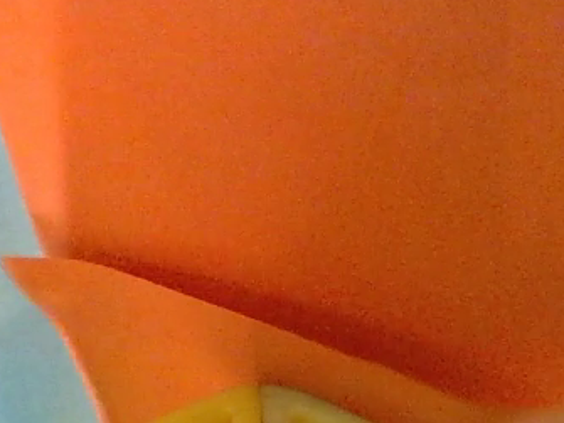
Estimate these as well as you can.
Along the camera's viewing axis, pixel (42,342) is 6 inches out.
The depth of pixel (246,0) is 3 inches.
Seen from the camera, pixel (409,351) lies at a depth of 3 inches.
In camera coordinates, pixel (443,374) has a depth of 3 inches.
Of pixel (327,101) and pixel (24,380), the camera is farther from pixel (24,380).
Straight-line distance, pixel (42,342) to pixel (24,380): 1 inch.
